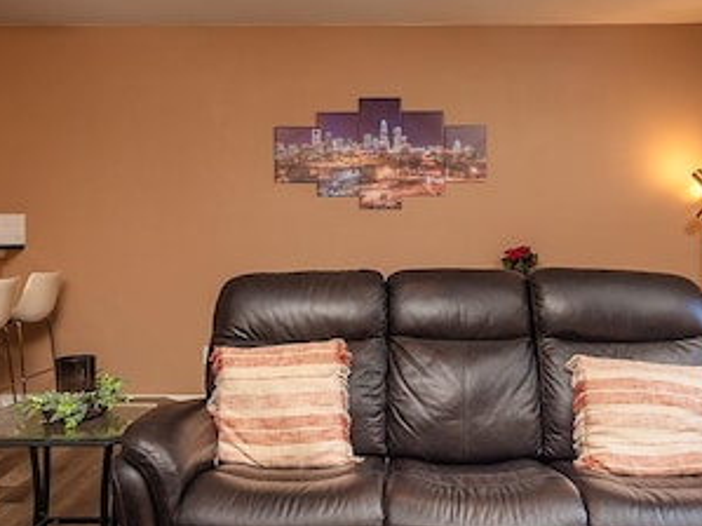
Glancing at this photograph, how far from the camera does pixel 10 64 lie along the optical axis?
6.13m

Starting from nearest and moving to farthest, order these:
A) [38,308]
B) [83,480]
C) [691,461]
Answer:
1. [691,461]
2. [83,480]
3. [38,308]

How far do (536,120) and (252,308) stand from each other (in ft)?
11.9

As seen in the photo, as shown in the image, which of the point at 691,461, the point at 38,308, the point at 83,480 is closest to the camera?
the point at 691,461

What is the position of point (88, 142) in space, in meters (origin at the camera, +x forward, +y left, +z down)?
(6.13, 1.80, -0.81)

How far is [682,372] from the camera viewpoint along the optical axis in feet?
9.01

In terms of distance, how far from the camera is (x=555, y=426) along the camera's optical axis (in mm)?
2837

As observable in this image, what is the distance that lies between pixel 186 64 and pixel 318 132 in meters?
1.01

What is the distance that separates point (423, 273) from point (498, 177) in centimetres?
306

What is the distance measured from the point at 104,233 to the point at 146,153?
62 cm

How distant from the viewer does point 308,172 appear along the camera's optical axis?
6.07m

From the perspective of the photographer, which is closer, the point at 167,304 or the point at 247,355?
the point at 247,355

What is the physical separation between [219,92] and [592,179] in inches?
104

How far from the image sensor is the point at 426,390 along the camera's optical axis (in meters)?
2.90

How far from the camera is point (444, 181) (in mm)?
6055

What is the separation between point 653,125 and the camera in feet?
19.8

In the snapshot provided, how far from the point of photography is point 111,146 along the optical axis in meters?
6.13

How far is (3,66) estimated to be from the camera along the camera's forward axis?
20.1ft

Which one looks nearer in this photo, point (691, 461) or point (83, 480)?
point (691, 461)

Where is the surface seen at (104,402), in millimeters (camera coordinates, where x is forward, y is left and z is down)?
(2910, 824, 472)

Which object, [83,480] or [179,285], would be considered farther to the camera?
[179,285]

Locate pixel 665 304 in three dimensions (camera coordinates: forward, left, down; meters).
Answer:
(3.00, -1.11, 0.15)

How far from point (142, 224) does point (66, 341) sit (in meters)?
0.98
